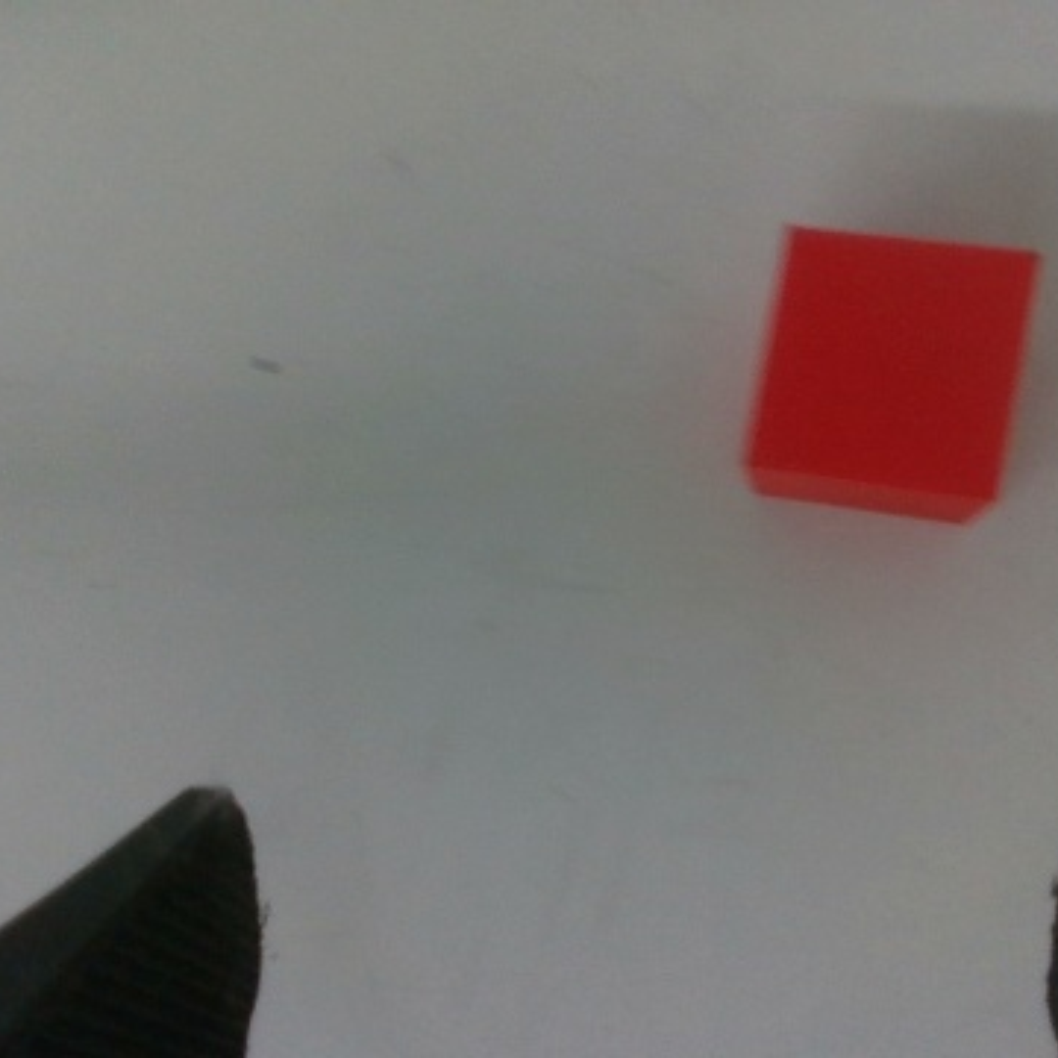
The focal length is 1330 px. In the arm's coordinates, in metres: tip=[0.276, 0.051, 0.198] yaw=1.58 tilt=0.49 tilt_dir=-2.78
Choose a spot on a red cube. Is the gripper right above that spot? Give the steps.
Red cube: at (900, 312)
Spot straight below the gripper: (769, 753)
Offset right in the image ≈ 0.029 m
Offset up in the image ≈ 0.089 m
Image right, in the arm's axes = (cos(yaw), sin(yaw)) = (cos(1.58), sin(1.58)) = (-0.009, 1.000)
Image up, in the arm's axes = (-sin(yaw), cos(yaw)) = (-1.000, -0.009)
Move = offset right × image right + offset up × image up = 0.029 × (-0.009, 1.000) + 0.089 × (-1.000, -0.009) = (-0.089, 0.028) m
Goal = tip + move = (0.276, 0.051) + (-0.089, 0.028) = (0.187, 0.079) m
Distance to move = √((-0.089)² + 0.028²) = 0.093 m
Lined up (within 0.02 m)? 0.093 ≥ 0.02, so no
